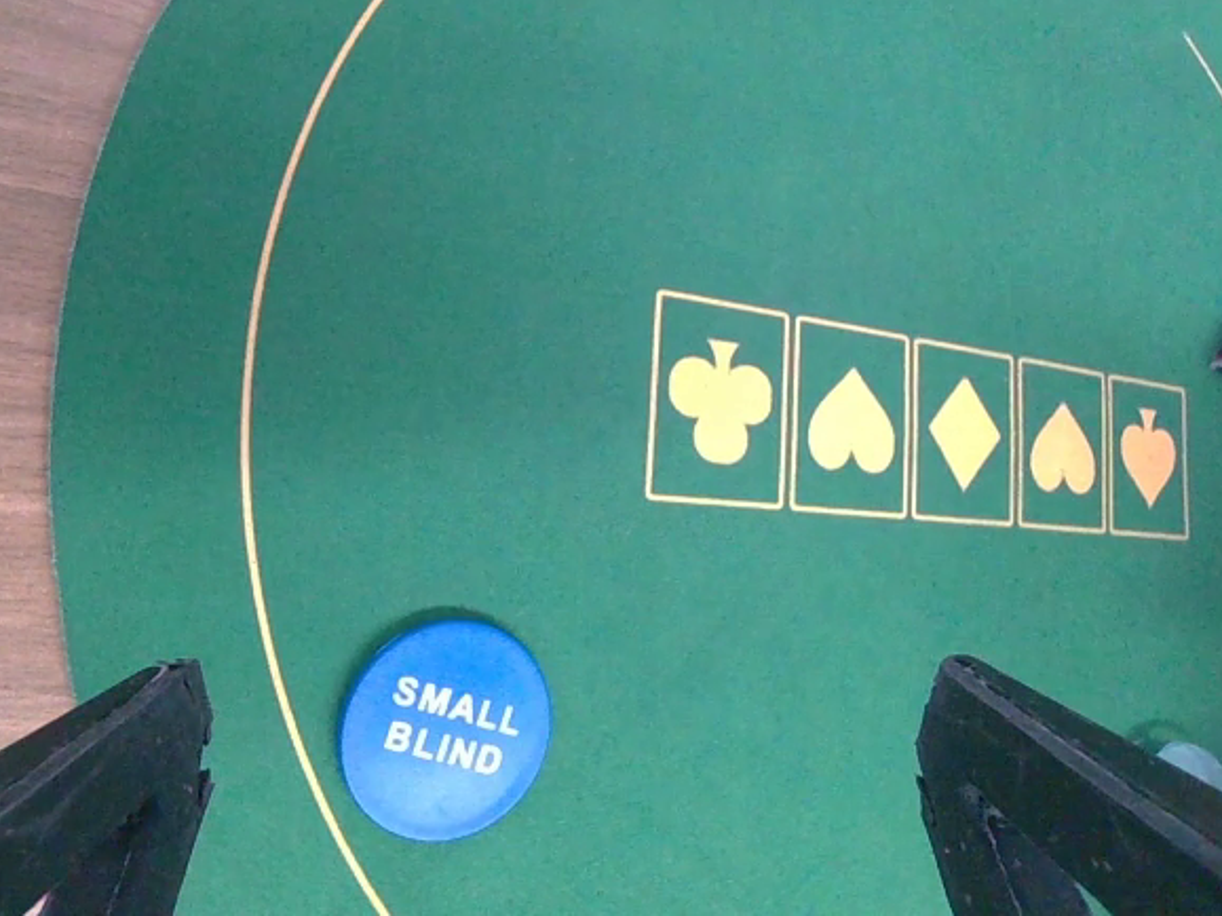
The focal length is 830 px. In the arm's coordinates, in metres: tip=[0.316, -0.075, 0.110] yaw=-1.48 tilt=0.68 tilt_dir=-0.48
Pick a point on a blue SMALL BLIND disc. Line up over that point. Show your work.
Blue SMALL BLIND disc: at (446, 729)
Spot straight below the gripper: (384, 620)
Offset right in the image: about 0.013 m
Offset up in the image: about -0.023 m
Image right, in the arm's axes = (cos(yaw), sin(yaw)) = (cos(-1.48), sin(-1.48)) = (0.091, -0.996)
Image up, in the arm's axes = (-sin(yaw), cos(yaw)) = (0.996, 0.091)
Move = offset right * image right + offset up * image up = 0.013 * (0.091, -0.996) + (-0.023) * (0.996, 0.091) = (-0.022, -0.015) m
Target = tip + move = (0.316, -0.075) + (-0.022, -0.015) = (0.294, -0.090) m
Length of the move = sqrt((-0.022)^2 + (-0.015)^2) = 0.027 m
Lined up to begin with (within 0.02 m)? 0.027 >= 0.02, so no
